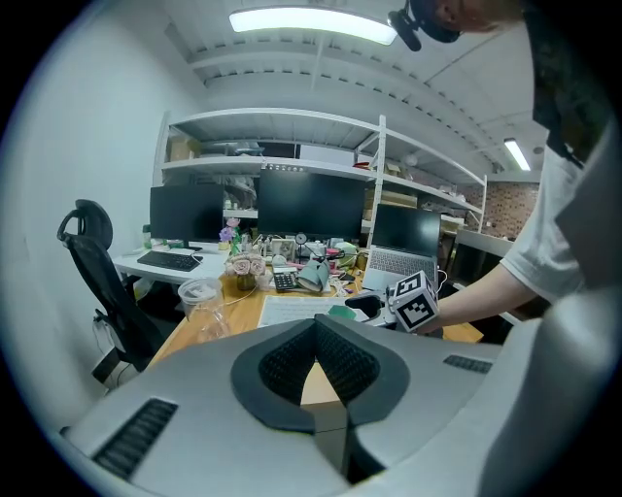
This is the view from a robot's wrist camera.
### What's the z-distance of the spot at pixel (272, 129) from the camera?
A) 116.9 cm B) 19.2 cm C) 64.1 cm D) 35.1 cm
A

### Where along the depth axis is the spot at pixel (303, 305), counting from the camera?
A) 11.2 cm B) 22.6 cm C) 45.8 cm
C

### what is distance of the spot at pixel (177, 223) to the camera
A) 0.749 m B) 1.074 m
A

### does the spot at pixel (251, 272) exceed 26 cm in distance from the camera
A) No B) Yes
B

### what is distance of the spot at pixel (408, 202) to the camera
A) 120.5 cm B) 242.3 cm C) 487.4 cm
A

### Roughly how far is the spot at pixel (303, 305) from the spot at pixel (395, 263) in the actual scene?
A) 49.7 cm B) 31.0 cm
A

